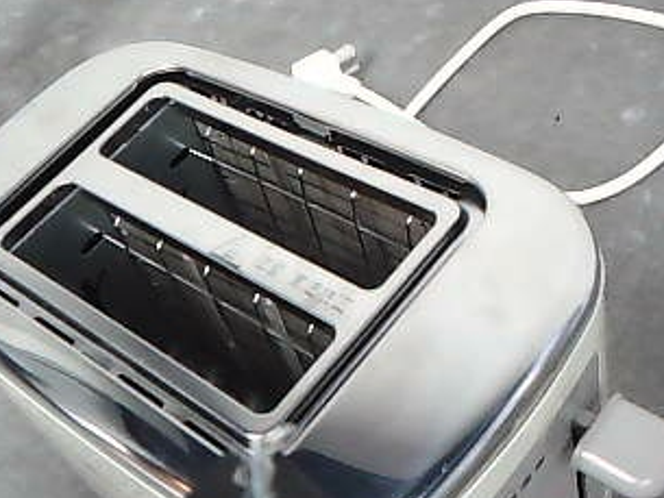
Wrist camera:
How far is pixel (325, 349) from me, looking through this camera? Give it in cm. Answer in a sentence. I'd estimate 31.6 cm.
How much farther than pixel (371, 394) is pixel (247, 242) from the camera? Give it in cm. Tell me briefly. Looks like 4.6 cm.
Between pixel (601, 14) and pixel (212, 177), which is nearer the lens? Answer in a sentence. Pretty sure it's pixel (212, 177).
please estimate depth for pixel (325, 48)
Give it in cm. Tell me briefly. 68.5 cm from the camera.
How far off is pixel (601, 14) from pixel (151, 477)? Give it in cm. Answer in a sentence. My estimate is 47.1 cm.
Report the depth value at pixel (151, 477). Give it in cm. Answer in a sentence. It's 28.6 cm away.
